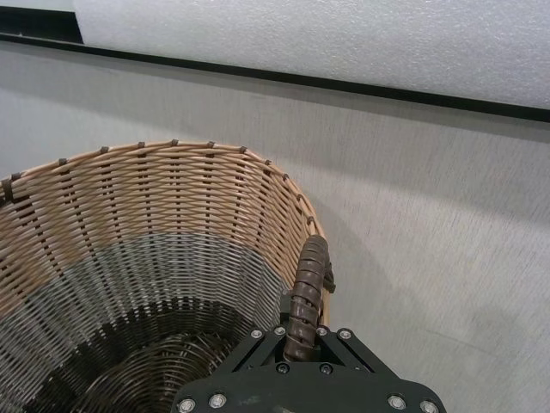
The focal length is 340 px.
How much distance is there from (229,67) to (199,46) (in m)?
0.053

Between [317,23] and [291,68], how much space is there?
0.189ft

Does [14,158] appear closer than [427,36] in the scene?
No

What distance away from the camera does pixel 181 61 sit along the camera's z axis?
47.5 cm

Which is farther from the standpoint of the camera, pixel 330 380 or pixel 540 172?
pixel 540 172

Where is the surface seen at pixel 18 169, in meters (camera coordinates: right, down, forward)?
(-0.721, -0.111, 0.943)

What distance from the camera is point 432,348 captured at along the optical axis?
549 mm

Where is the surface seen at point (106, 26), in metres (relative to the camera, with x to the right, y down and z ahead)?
(-0.257, -0.279, 0.514)

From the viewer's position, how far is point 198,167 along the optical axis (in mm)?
396

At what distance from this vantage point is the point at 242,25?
40.8 centimetres

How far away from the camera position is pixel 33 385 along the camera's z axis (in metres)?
0.367

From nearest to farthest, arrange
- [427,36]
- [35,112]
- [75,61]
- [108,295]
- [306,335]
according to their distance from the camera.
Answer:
[306,335], [427,36], [108,295], [75,61], [35,112]

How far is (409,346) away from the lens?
1.876 feet

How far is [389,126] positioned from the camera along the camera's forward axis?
16.01 inches

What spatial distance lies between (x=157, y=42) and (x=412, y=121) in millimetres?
366

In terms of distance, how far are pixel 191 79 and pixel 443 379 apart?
641 mm

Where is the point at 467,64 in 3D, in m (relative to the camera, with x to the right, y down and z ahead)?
(0.183, -0.137, 0.319)

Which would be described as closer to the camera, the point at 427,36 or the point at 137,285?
the point at 427,36

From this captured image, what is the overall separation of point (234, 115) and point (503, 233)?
391 mm

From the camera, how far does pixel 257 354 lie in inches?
5.20

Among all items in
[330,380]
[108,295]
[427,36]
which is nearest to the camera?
[330,380]

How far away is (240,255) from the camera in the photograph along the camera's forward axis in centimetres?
42.7

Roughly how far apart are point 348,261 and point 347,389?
0.448 metres
